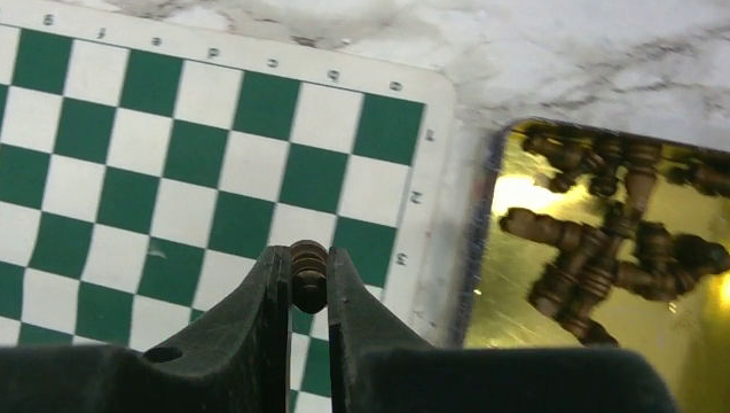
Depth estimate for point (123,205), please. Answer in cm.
30.0 cm.
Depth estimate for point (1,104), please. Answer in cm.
29.9 cm.
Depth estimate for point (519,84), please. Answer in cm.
29.4 cm.
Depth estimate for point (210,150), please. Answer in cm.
29.8 cm.
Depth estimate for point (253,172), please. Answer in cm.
29.8 cm.
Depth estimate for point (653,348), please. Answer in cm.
29.6 cm.
